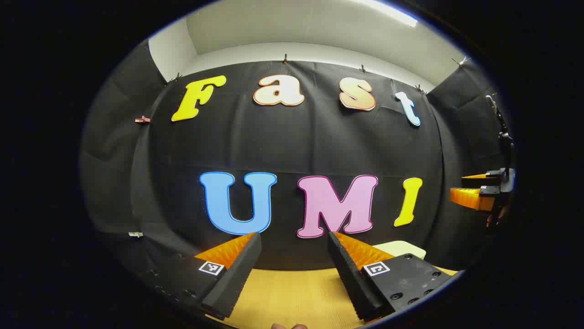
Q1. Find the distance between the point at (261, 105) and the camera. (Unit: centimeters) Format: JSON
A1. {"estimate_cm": 58.0}

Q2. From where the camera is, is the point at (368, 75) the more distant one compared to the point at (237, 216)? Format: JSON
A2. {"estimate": true}

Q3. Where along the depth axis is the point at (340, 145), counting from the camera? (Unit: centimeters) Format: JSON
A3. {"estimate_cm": 58.7}

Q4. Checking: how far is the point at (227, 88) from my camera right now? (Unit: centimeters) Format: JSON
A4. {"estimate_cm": 58.5}

